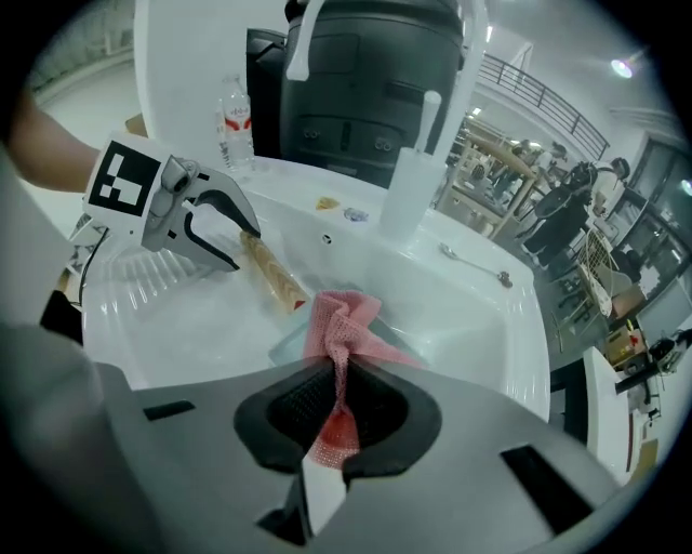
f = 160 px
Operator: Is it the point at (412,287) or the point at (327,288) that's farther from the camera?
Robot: The point at (327,288).
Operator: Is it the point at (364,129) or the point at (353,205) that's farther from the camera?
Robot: The point at (364,129).
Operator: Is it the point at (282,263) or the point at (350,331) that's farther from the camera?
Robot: The point at (282,263).
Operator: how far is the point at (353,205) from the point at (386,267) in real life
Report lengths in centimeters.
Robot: 12.3 cm.
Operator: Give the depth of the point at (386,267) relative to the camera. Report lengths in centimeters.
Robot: 24.1 cm.
